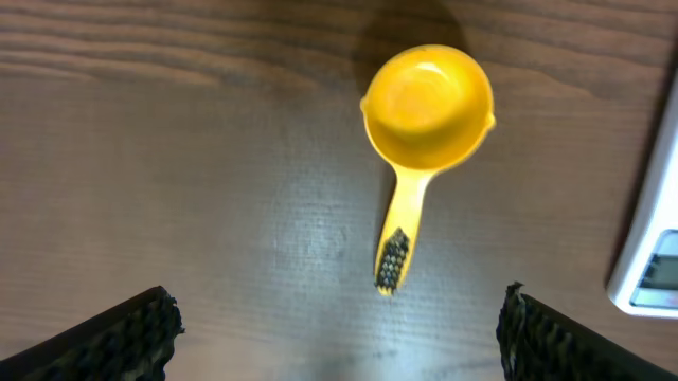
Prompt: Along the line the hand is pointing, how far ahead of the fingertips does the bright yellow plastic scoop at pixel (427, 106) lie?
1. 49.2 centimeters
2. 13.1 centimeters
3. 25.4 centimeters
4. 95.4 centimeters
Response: 2

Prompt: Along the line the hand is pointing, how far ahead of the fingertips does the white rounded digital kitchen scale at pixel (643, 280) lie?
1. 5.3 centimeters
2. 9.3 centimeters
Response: 2

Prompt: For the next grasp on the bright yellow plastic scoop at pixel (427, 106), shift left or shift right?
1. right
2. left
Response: 1

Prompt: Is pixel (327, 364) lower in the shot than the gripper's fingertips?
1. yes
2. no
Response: 1

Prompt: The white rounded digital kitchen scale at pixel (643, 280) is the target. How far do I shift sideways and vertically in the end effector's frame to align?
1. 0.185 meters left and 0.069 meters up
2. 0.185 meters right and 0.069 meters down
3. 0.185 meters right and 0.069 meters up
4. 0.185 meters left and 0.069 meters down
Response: 2

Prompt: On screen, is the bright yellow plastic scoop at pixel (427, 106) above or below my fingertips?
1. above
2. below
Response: 1

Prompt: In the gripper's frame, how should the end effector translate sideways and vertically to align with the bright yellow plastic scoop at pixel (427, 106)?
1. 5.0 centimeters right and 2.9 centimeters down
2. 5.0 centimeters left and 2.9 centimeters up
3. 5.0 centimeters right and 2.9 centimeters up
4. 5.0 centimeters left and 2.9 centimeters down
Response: 3

